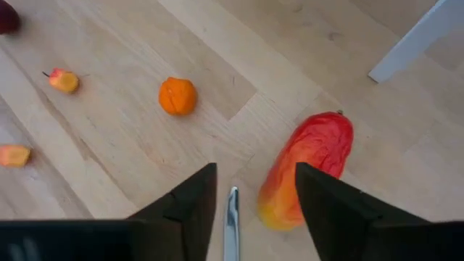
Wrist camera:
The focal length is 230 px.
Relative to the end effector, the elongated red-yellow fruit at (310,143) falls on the right.
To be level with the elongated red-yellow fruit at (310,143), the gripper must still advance 7.9 centimeters.
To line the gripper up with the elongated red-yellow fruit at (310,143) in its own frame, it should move 5.3 centimeters right and 2.1 centimeters down.
